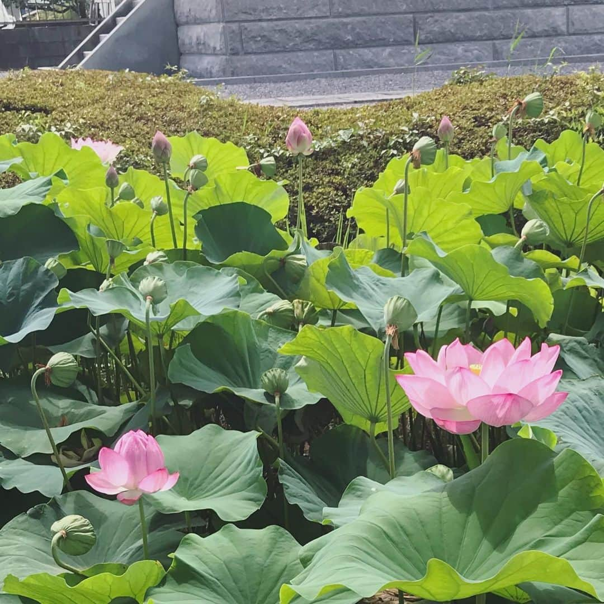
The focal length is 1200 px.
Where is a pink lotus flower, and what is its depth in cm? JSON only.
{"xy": [483, 385], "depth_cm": 167.8}
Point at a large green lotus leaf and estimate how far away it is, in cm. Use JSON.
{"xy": [178, 300], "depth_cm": 229.9}
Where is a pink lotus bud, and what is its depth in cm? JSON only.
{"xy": [132, 468], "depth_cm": 174.8}
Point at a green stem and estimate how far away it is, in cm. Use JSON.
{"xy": [388, 404], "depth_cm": 187.7}
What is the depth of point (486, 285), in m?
2.320
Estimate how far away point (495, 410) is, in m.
1.660
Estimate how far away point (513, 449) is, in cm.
170.8
